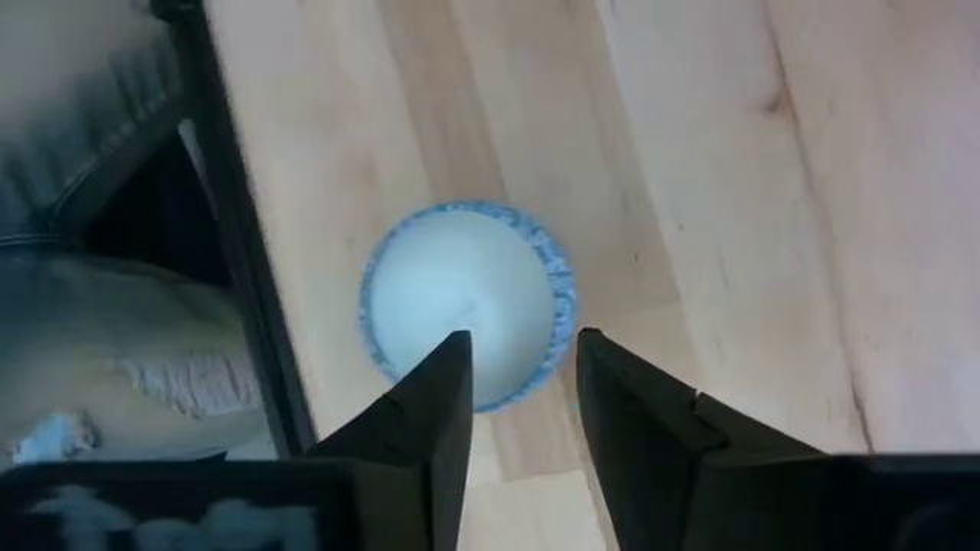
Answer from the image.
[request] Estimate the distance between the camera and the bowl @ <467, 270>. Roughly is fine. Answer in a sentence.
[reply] It's about 14 cm away.
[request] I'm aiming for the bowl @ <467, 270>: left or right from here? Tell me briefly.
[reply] Left.
